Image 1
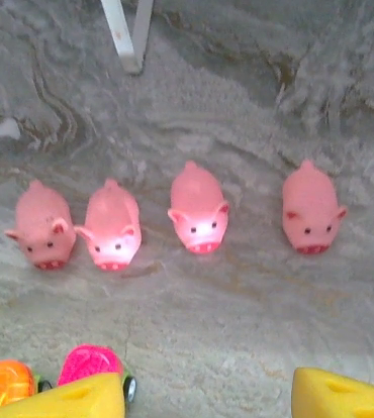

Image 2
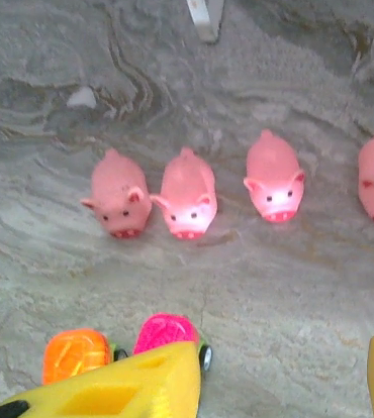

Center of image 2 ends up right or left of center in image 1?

left

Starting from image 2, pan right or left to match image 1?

right

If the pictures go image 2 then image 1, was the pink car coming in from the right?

yes

